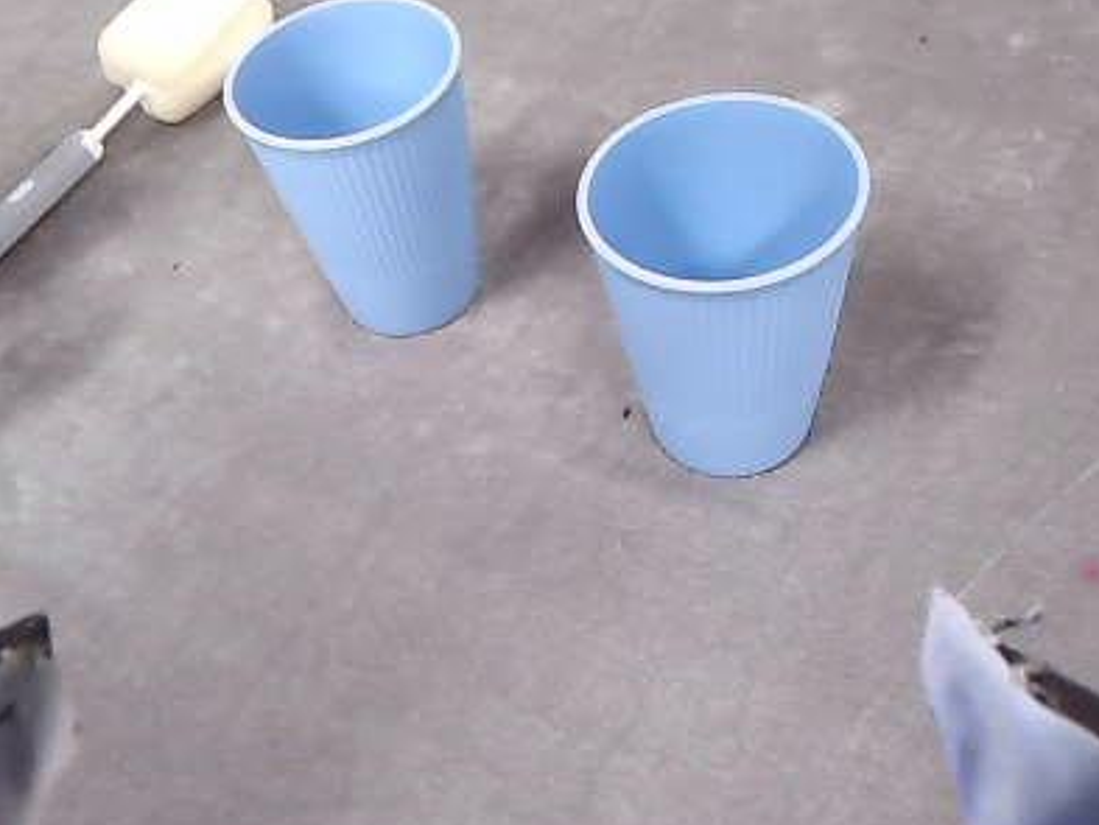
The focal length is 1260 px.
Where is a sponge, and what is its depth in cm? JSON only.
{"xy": [171, 43], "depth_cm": 57.2}
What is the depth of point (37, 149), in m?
0.607
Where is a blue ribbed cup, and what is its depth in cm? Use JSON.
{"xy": [725, 202], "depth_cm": 40.7}
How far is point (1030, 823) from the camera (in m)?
0.091
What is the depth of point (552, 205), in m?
0.522
